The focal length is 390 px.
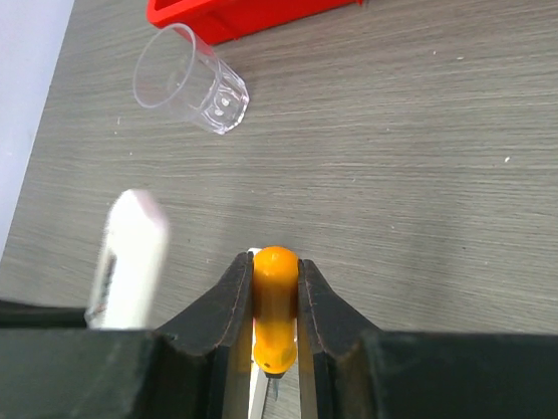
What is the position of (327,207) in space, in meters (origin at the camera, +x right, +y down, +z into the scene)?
(0.042, -0.002, 0.338)

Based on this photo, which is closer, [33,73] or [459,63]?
[459,63]

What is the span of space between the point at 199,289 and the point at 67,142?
1.246ft

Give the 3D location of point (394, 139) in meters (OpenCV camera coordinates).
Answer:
(0.094, -0.057, 0.317)

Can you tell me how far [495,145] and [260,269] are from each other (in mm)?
227

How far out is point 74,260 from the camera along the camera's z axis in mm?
534

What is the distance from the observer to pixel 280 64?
404 millimetres

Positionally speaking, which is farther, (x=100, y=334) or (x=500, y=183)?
(x=500, y=183)

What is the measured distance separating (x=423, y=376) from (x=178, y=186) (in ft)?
1.441

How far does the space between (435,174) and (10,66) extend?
29.37 inches

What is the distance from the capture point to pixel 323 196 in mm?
342

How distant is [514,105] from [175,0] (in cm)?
35.8

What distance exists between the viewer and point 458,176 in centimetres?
28.4

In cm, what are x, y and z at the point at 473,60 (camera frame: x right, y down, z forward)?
(14.7, -11.2, 29.6)

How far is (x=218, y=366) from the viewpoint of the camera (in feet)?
0.201

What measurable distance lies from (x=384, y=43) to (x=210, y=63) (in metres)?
0.156

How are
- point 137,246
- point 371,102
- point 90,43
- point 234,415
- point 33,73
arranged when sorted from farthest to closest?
point 33,73, point 90,43, point 371,102, point 137,246, point 234,415

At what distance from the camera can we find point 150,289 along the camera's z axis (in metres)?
0.198

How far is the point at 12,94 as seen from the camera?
0.700 m

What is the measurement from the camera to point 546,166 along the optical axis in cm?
25.4

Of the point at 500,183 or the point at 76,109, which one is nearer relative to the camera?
the point at 500,183

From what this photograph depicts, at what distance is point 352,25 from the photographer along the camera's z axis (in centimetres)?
36.5

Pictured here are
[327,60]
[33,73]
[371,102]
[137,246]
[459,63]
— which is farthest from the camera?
[33,73]
